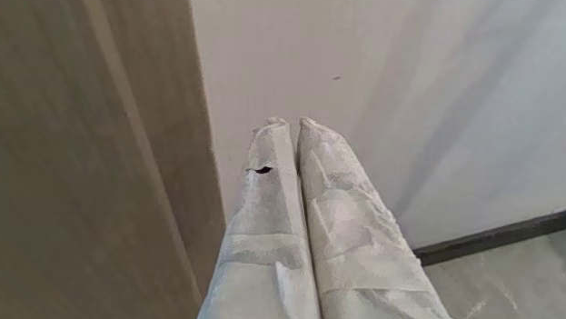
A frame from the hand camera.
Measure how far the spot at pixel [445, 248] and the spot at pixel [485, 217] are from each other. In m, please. 0.08 meters.
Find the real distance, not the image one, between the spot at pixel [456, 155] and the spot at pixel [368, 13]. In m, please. 0.25 meters.
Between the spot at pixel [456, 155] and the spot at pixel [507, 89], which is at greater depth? The spot at pixel [456, 155].
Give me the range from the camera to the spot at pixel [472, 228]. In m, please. 0.77 meters.
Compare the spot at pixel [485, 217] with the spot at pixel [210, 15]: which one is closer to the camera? The spot at pixel [210, 15].
